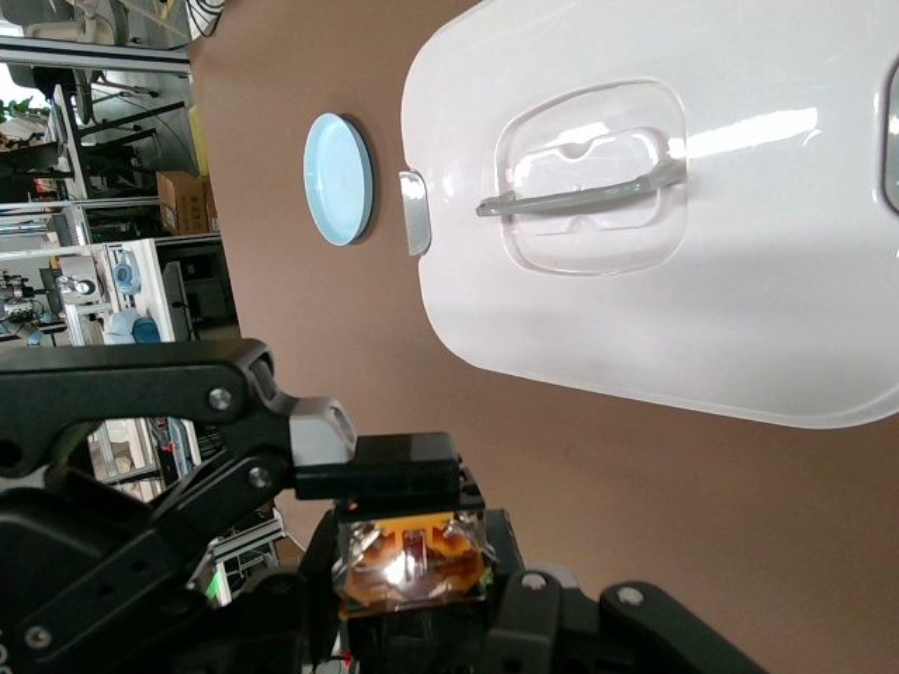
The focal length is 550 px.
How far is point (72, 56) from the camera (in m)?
1.08
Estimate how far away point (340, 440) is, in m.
0.12
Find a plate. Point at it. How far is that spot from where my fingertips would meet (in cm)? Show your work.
Where the fingertips would meet: at (416, 537), depth ≈ 16.4 cm
Plate: at (335, 157), depth ≈ 79.0 cm
Forward = object depth − fingertip depth = 79.0 − 16.4 = 62.6 cm
Right of the fingertips ≈ -16.1 cm
Down from the fingertips ≈ -32.4 cm
Total distance = √(forward² + right² + down²) = √(62.6² + (-16.1)² + (-32.4)²) = 72.3 cm
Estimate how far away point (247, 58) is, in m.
0.99
